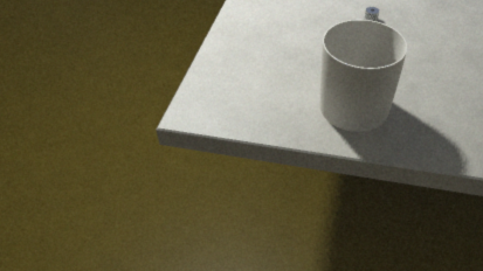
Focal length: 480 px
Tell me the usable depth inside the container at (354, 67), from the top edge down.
9.3 centimeters
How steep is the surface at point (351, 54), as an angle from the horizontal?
88°
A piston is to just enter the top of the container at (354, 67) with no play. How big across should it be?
9.0 centimeters
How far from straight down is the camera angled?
44°
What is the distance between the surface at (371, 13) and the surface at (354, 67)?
25.1 centimeters
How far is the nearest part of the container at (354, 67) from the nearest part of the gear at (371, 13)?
14.8 centimeters
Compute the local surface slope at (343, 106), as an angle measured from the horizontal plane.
87°
